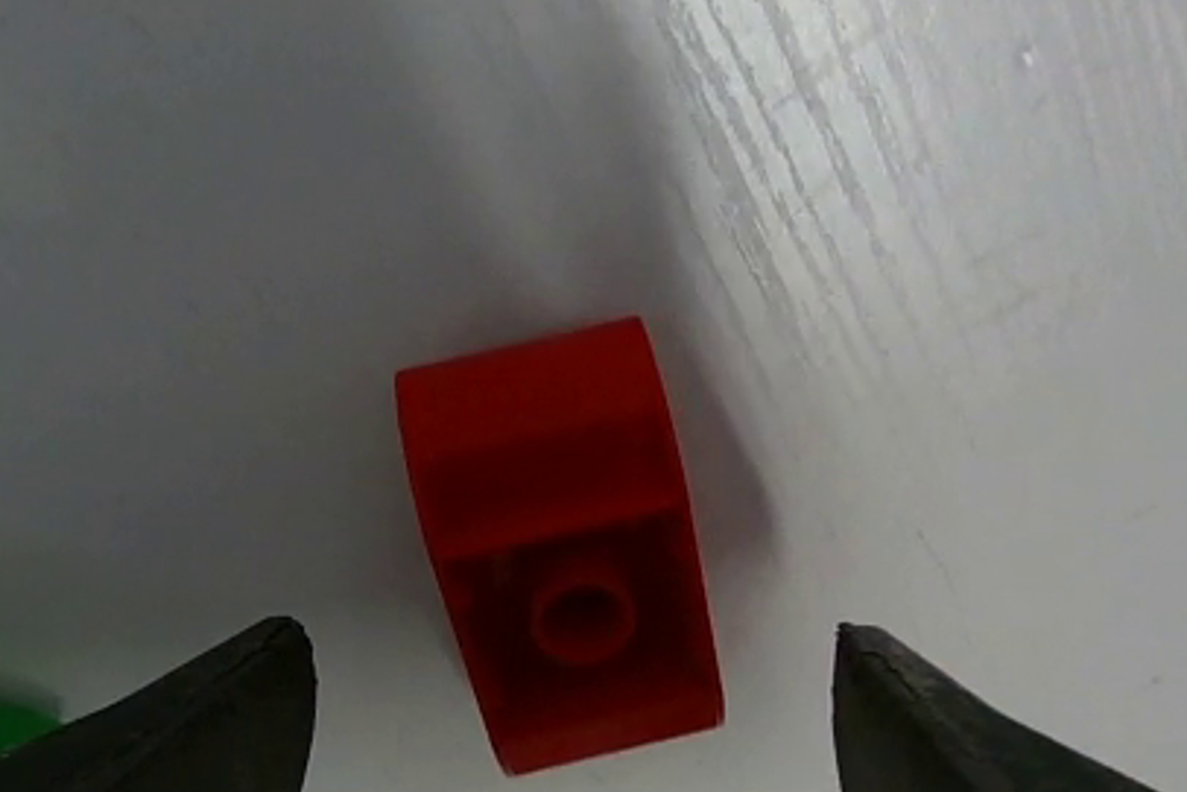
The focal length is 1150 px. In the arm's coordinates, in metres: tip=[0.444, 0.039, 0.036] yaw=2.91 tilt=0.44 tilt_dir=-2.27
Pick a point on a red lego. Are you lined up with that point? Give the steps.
Red lego: pixel (551, 492)
Spot straight below the gripper: (568, 648)
Error right in the image ≈ -0.001 m
Error up in the image ≈ 0.023 m
Image right, in the arm's axes = (cos(yaw), sin(yaw)) = (cos(2.91), sin(2.91)) = (-0.973, 0.230)
Image up, in the arm's axes = (-sin(yaw), cos(yaw)) = (-0.230, -0.973)
Move = error right × image right + error up × image up = -0.001 × (-0.973, 0.230) + 0.023 × (-0.230, -0.973) = (-0.004, -0.023) m
Goal = tip + move = (0.444, 0.039) + (-0.004, -0.023) = (0.440, 0.016) m
Length of the move = √((-0.004)² + (-0.023)²) = 0.023 m
Lined up (within 0.02 m)? 0.023 ≥ 0.02, so no
